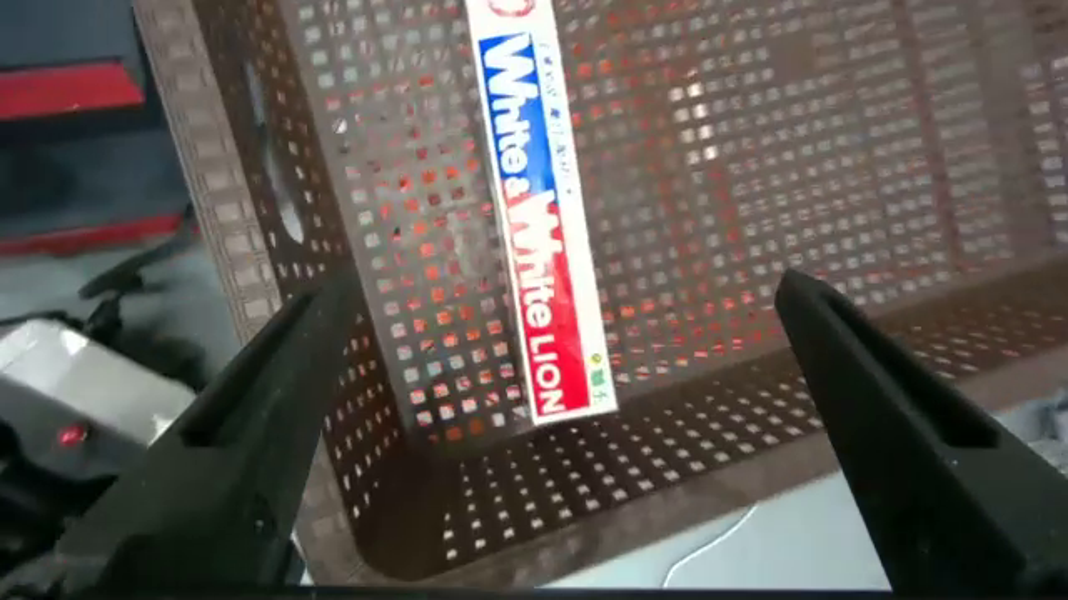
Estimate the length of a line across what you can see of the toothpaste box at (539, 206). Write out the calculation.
Actual span ≈ 3.4 cm
Edges: (498, 213), (580, 200)
Span in the image = √((580 - 498)² + (213 - 200)²) = 83 px
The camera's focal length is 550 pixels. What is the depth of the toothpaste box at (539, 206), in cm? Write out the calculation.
Distance = focal length · actual span / span in the image = 550 · 3.4 / 83 = 22.5 cm
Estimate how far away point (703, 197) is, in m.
0.296
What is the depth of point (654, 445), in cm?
23.5
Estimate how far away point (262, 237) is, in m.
0.175
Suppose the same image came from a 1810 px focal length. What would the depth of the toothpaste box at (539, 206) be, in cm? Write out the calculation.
Distance = focal length · actual span / span in the image = 1810 · 3.4 / 83 = 74.1 cm
